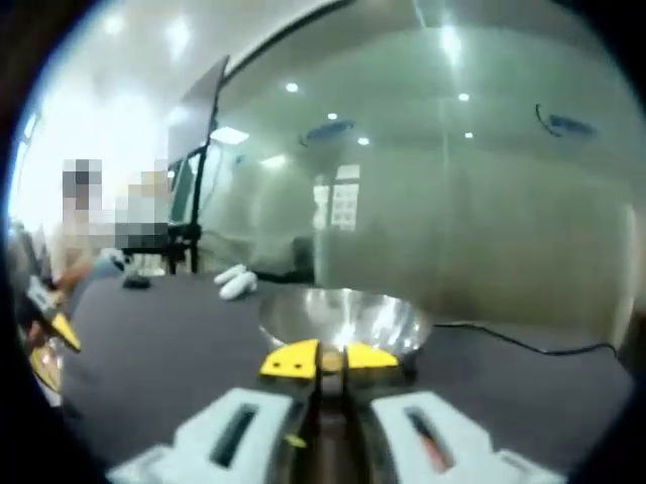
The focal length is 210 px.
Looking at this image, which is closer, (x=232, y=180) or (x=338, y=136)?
(x=338, y=136)

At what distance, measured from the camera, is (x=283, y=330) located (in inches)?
9.81

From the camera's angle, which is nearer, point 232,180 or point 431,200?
point 431,200

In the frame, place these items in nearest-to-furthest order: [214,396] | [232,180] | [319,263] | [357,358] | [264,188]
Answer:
1. [357,358]
2. [214,396]
3. [319,263]
4. [264,188]
5. [232,180]

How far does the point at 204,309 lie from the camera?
0.383 metres

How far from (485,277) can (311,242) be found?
54.8 centimetres

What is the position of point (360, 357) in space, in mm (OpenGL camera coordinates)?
(13, -51, -85)

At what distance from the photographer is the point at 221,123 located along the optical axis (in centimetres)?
115.7

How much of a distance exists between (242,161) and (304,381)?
1113 mm

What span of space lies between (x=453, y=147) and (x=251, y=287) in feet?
2.087

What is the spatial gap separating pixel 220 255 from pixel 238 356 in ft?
3.446

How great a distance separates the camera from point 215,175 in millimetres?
1160

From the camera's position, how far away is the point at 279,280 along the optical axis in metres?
0.665

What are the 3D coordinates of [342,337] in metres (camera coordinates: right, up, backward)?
(0.015, -0.130, -0.276)

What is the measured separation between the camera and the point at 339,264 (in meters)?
0.667

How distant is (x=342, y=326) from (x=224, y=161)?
120.9cm

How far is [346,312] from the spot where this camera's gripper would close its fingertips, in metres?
0.177

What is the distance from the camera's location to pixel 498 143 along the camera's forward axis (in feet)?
1.143

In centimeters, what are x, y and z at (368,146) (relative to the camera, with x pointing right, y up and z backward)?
(11.0, 28.8, -57.5)

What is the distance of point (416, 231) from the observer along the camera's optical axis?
506 mm

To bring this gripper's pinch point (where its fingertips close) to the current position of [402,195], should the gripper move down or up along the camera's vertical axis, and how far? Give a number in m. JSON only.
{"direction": "up", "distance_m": 0.184}

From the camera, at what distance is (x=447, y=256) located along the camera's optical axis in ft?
1.497

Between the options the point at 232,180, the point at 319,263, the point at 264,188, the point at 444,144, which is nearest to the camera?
the point at 444,144

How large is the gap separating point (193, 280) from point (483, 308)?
817 mm

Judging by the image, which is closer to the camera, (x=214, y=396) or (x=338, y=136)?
(x=214, y=396)

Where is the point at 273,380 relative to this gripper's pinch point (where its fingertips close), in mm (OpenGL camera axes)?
(-33, 6, 64)

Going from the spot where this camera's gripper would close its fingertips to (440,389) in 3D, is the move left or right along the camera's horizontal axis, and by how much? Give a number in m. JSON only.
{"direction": "right", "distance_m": 0.125}
